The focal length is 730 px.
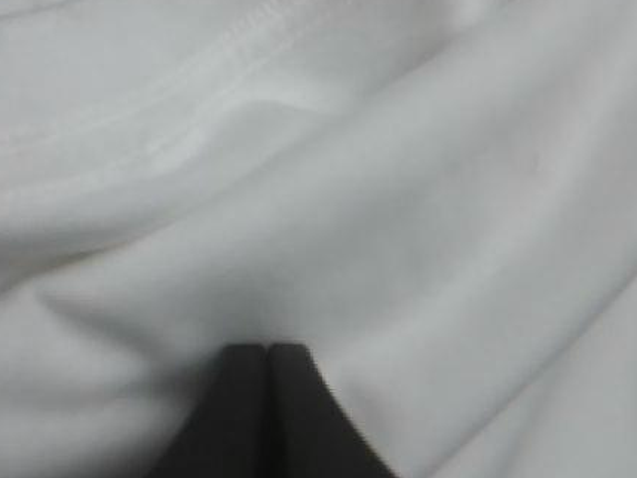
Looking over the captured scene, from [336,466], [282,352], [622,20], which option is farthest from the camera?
[622,20]

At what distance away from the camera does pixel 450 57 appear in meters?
0.142

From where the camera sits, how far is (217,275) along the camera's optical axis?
115mm

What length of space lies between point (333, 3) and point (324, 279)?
50 millimetres

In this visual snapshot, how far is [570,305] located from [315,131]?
0.206 ft

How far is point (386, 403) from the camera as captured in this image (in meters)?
0.130

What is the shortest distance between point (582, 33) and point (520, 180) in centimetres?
3.6

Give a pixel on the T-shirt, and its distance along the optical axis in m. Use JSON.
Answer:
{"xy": [242, 153], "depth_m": 0.121}

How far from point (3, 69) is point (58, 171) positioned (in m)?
0.017

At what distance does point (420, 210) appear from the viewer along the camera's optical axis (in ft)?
0.445

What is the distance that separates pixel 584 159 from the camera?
0.156 metres

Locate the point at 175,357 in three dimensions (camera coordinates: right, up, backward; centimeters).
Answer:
(-2.2, -1.8, -11.4)

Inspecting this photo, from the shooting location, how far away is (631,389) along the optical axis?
6.52 inches

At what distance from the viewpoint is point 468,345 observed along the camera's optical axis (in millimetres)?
138

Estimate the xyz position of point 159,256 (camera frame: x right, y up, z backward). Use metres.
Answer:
(-0.024, -0.003, -0.111)

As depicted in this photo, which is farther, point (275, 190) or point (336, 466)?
point (275, 190)

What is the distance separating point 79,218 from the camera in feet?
0.347

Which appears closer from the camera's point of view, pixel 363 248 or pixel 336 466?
pixel 336 466
